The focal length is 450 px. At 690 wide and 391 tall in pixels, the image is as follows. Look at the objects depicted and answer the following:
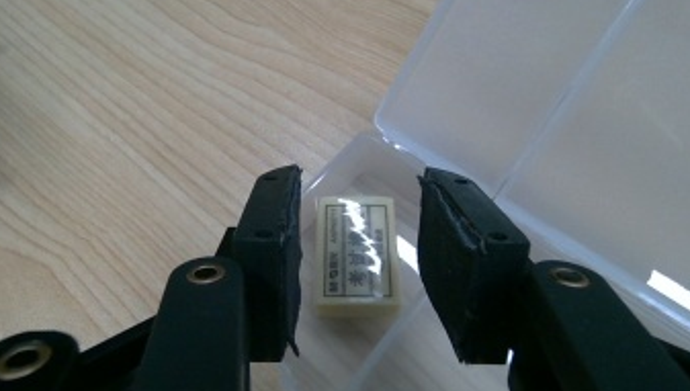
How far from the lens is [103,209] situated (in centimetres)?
14.2

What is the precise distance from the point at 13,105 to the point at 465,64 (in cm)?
16.6

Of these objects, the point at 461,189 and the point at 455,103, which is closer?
the point at 461,189

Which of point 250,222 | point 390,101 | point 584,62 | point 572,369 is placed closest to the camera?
point 572,369

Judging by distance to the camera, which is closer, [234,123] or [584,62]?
[584,62]

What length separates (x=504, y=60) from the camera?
12.4cm

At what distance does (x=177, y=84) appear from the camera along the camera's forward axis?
17.1cm

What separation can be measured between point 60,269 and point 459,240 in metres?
0.120

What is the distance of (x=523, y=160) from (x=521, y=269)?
0.195 feet

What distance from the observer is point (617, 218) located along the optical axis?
4.66 inches

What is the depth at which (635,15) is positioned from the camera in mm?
110

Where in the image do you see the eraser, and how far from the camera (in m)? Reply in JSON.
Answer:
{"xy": [357, 252], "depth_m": 0.124}

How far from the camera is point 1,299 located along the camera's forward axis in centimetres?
12.6

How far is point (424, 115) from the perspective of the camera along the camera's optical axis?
5.30 inches

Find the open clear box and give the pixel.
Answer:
(598, 129)

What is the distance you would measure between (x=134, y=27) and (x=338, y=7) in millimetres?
90

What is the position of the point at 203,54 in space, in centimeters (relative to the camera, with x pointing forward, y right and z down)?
(18.0, -5.8, -5.8)

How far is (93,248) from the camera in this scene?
135 millimetres

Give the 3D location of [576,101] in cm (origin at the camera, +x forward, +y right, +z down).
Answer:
(11.8, 6.0, -2.5)
